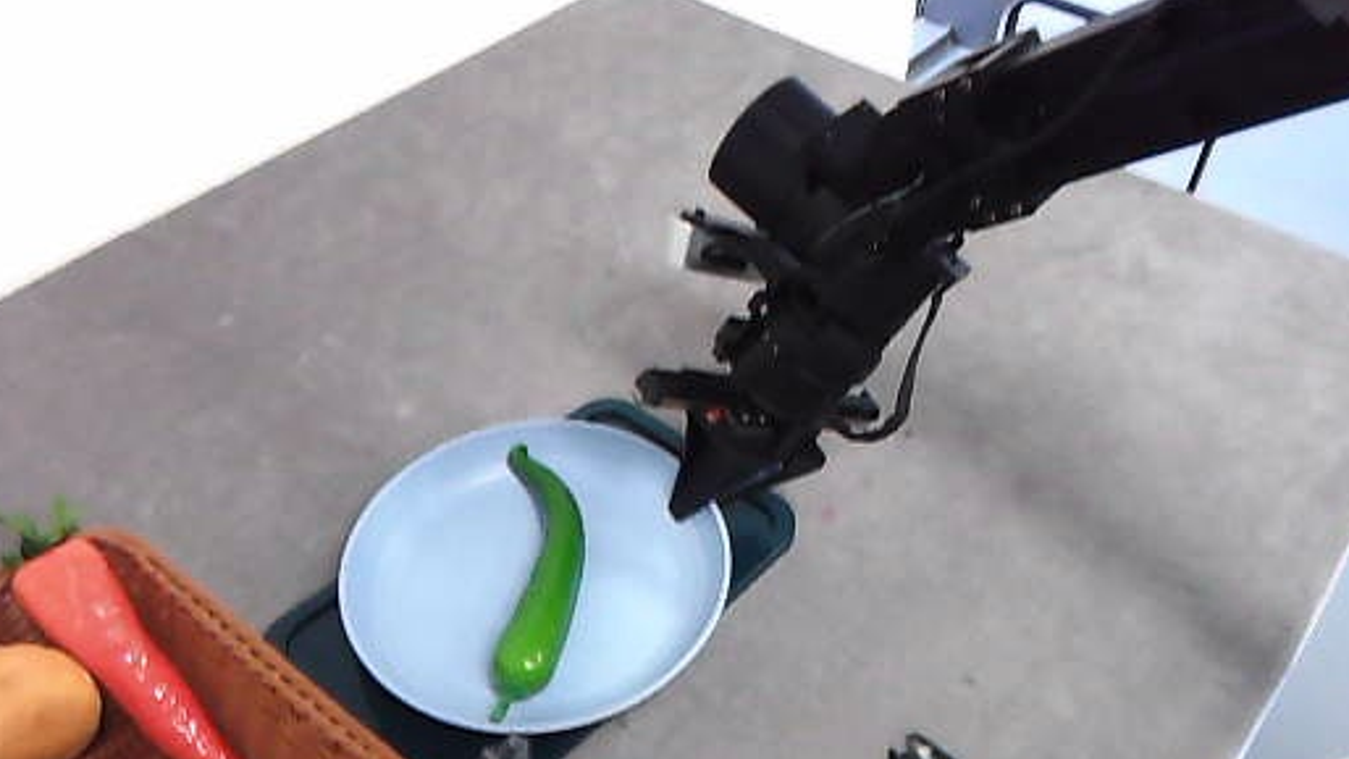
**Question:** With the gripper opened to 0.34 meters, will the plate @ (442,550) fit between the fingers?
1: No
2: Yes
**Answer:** 2

